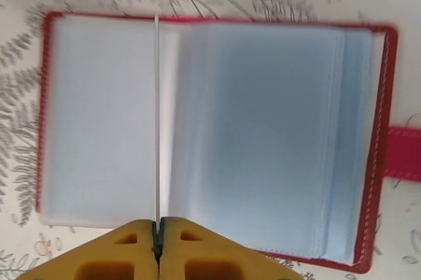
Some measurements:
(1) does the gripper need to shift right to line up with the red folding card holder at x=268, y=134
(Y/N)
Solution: Y
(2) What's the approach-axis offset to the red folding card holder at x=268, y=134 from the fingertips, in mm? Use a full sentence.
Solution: For the fingertips to be even with the red folding card holder at x=268, y=134, the arm must advance 67mm.
